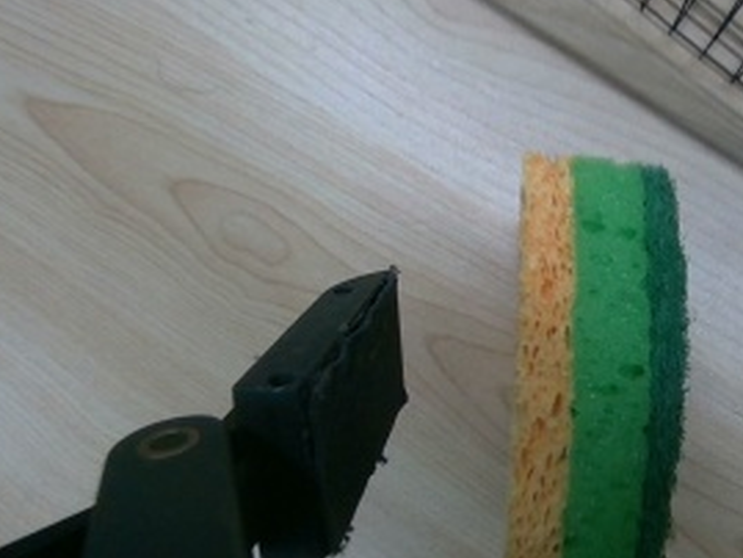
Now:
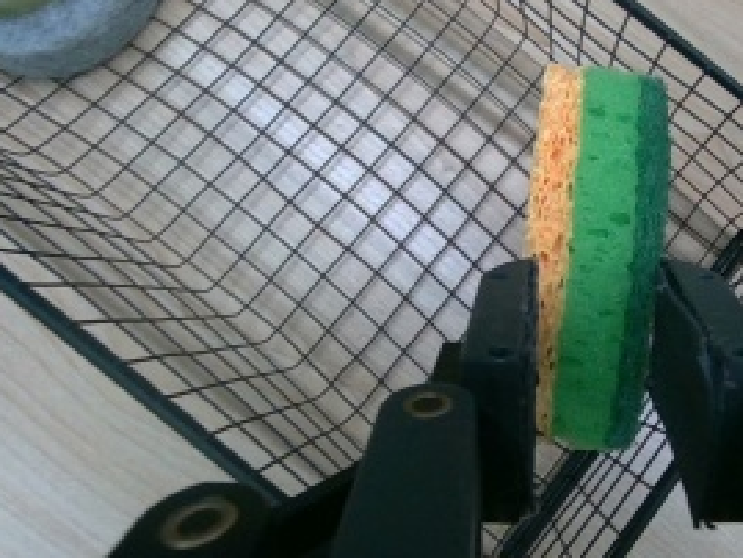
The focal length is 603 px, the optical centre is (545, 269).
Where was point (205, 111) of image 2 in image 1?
out of view
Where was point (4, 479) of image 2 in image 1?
[341, 121]
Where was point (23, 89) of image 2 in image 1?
out of view
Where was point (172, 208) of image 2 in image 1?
out of view
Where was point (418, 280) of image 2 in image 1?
out of view
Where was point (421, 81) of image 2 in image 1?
out of view
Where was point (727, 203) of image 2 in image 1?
out of view
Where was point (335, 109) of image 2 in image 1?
out of view
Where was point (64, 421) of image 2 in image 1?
[385, 65]
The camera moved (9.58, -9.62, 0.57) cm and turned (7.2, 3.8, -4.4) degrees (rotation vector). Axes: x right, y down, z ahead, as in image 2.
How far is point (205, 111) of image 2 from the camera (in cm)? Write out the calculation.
Same point in image 1: out of view, so can't triangulate
Depth by eye ≈ 21.5 cm
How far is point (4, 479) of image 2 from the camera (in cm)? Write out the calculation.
Same point in image 1: (341, 121)
Lens distortion: small
With the camera's turn undone = (341, 121) rotated by (-7.2, -3.8, 4.4) degrees = (310, 180)
Parallax in x = 310 - 4 = 306 px
Pixels from centre = 310 - 545 = -235 px
Depth = (focal length · move right - pixels from centre · move ahead) / parallax = (603 · 9.58 - (-235) · 0.57) / 306 = (5776.74 - (-133.95)) / 306 = 5910.69 / 306 = 19.3 cm
